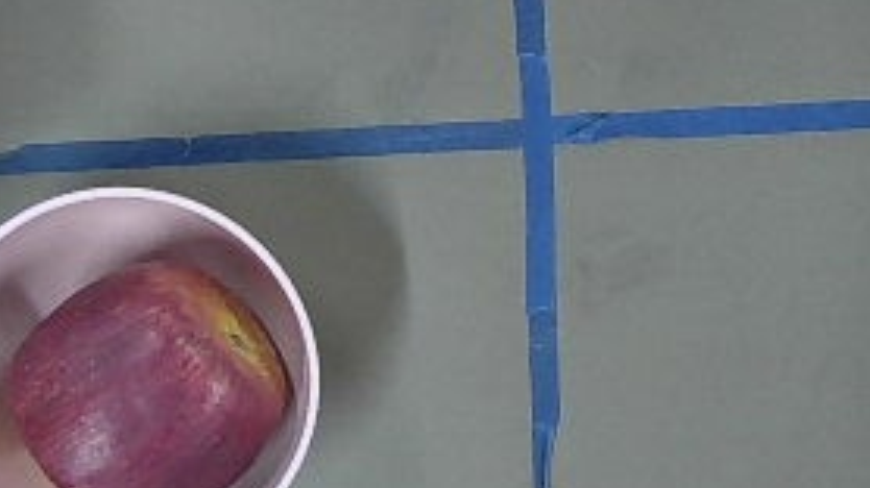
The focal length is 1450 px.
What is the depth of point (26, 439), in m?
0.463
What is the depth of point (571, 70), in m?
0.495
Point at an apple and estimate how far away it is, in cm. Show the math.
Location: (145, 395)
Endpoints: (54, 486), (240, 300)
Size in the image = sqrt((240 - 54)^2 + (486 - 300)^2) = 263 px
Real size: about 8.1 cm
Depth = focal length * real size / size in the image = 1450 * 8.1 / 263 = 44.7 cm
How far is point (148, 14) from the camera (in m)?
0.491
